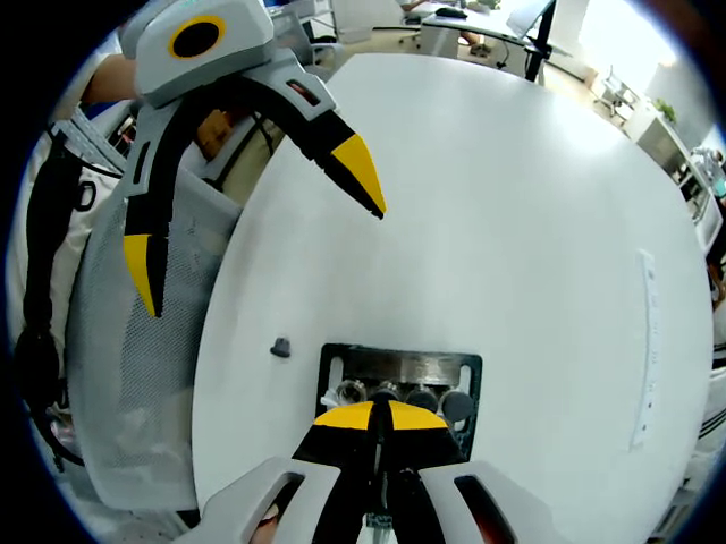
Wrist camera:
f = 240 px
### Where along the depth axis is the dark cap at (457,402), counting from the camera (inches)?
about 5.0 inches

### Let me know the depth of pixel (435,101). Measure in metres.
about 0.286 metres

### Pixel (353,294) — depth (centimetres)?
about 21.4 centimetres

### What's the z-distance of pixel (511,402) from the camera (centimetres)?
about 17.5 centimetres

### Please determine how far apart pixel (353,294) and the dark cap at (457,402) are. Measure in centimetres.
about 12.8 centimetres

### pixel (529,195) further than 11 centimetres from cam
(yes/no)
yes

